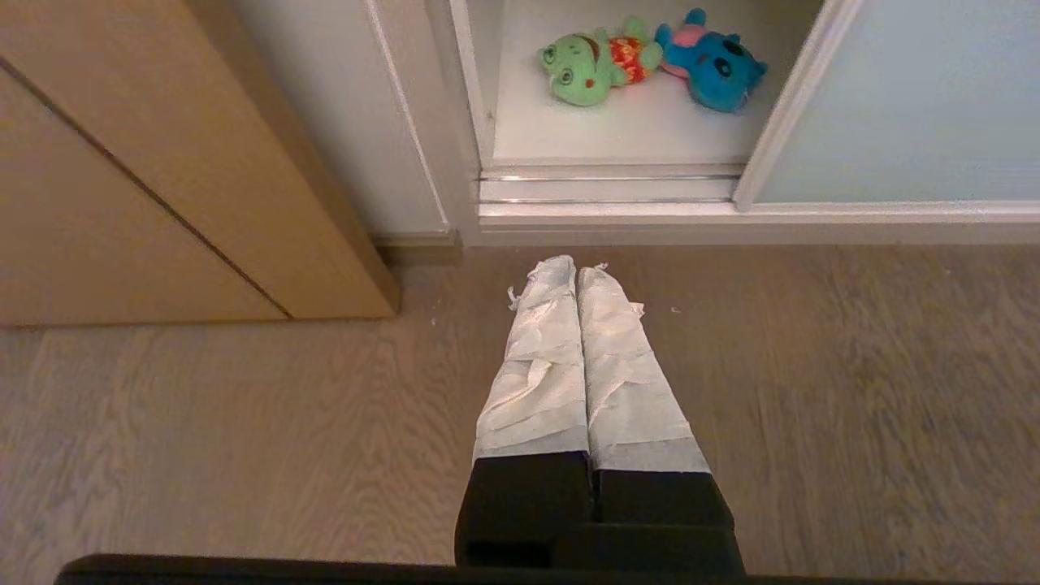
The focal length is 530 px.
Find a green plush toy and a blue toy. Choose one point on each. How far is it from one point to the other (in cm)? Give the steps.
Green plush toy: pixel (594, 63), depth ≈ 79.0 cm
Blue toy: pixel (709, 58), depth ≈ 77.0 cm
Offset across the image ≈ 16.6 cm
Depth offset = 79.0 - 77.0 = 2.0 cm
Total distance = sqrt(offset across the image^2 + depth offset^2) = sqrt(16.6^2 + 2.0^2) = 16.7 cm
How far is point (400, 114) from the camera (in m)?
0.575
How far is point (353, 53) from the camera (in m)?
0.499
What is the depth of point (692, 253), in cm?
82.1
